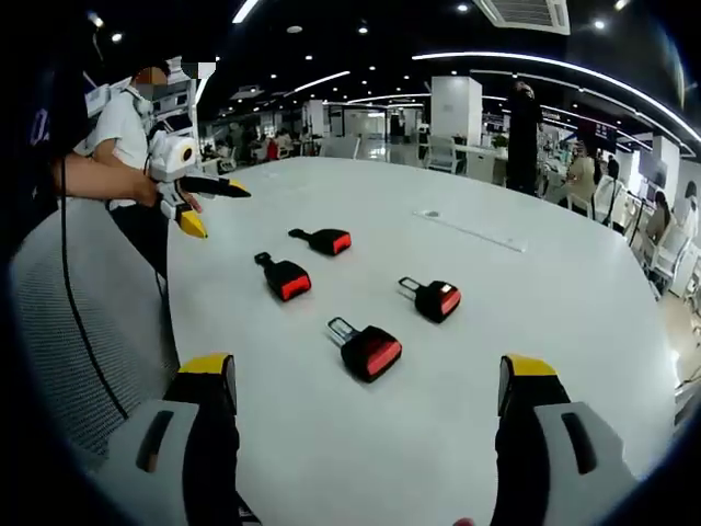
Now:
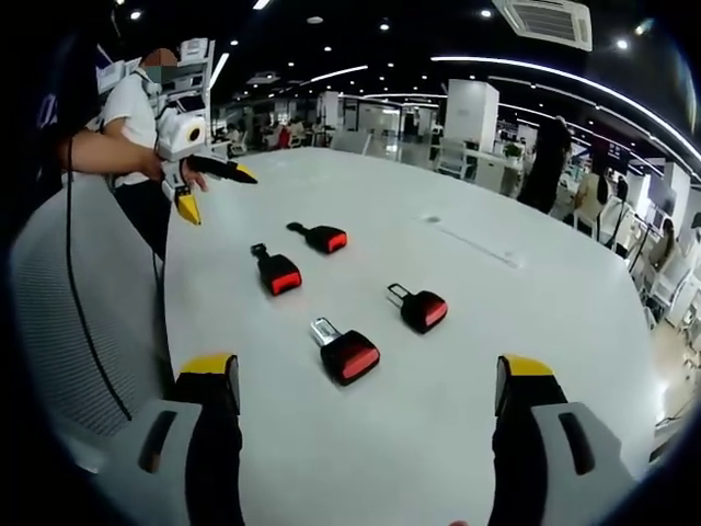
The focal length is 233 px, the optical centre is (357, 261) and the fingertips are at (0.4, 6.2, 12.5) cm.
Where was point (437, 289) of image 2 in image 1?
[447, 279]
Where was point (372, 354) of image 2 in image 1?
[394, 347]
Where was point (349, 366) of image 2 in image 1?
[373, 362]
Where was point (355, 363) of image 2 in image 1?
[378, 358]
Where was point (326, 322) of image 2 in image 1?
[342, 321]
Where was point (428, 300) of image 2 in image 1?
[441, 290]
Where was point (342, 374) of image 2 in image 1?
[366, 370]
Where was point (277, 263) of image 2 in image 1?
[284, 269]
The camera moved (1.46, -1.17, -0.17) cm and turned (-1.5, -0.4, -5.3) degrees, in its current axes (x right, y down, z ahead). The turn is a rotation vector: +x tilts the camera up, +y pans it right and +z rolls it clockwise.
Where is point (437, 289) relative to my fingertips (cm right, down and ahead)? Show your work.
In image 1: (447, 279)
Lens distortion: small
With the camera's turn undone = (447, 279) rotated by (1.5, 0.4, 5.3) degrees = (447, 281)
Parallax in x = 447 - 437 = 10 px
Pixels from centre = 447 - 357 = 90 px
Depth = (focal length * move right - pixels from centre * move ahead) / parallax = (233 * 1.46 - 90 * (-0.17)) / 10 = (340.18 - (-15.3)) / 10 = 355.48 / 10 = 35.5 cm
Right of the camera ~ 12.8 cm
Down from the camera ~ 4.6 cm
Offset = (right, down, depth) - fingertips = (12.8, 4.6, 35.5) - (0.4, 6.2, 12.5) = (12.4, -1.6, 23.0) cm
Is that point where the fingertips would close? no
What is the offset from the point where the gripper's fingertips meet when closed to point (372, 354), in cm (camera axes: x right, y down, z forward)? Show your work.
In image 1: (394, 347)
Lens distortion: small
With the camera's turn undone = (394, 347) rotated by (1.5, 0.4, 5.3) degrees = (388, 343)
Parallax in x = 388 - 372 = 16 px
Pixels from centre = 388 - 357 = 31 px
Depth = (focal length * move right - pixels from centre * move ahead) / parallax = (233 * 1.46 - 31 * (-0.17)) / 16 = (340.18 - (-5.27)) / 16 = 345.45 / 16 = 21.6 cm
Right of the camera ~ 1.5 cm
Down from the camera ~ 9.2 cm
Offset = (right, down, depth) - fingertips = (1.5, 9.2, 21.6) - (0.4, 6.2, 12.5) = (1.1, 3.0, 9.1) cm
Is that point where the fingertips would close? no
